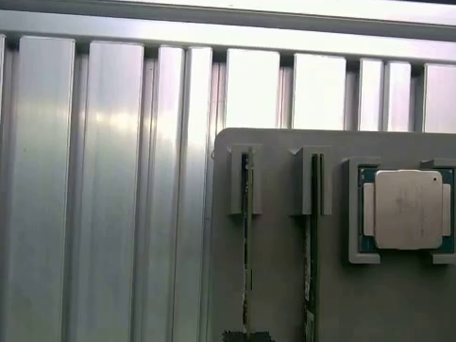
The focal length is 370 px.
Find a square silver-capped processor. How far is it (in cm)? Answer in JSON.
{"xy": [408, 202], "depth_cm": 20.0}
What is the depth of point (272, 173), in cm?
21.1
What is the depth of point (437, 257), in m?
0.20
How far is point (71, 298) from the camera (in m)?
0.21
